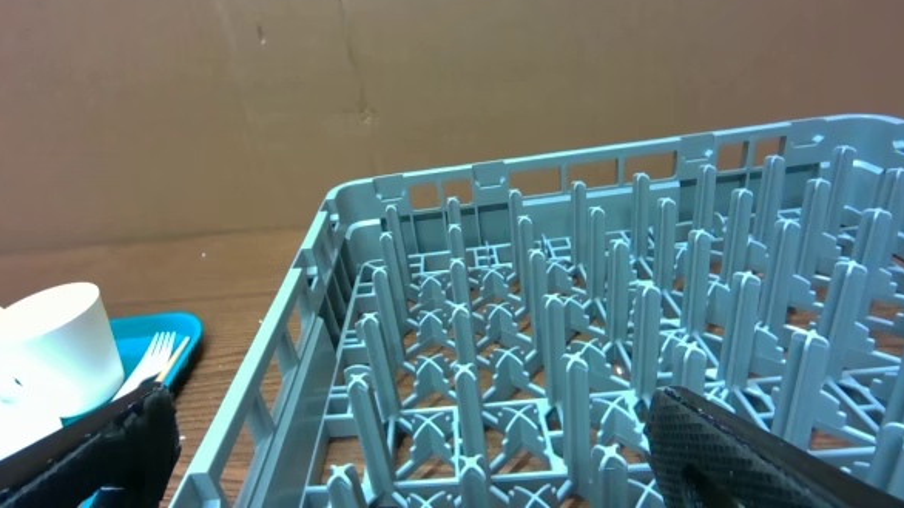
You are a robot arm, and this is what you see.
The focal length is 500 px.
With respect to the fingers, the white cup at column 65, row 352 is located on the left.
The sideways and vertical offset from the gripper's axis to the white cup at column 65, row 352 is 24.7cm to the left and 15.6cm down.
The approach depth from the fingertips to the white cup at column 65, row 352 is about 21.0cm.
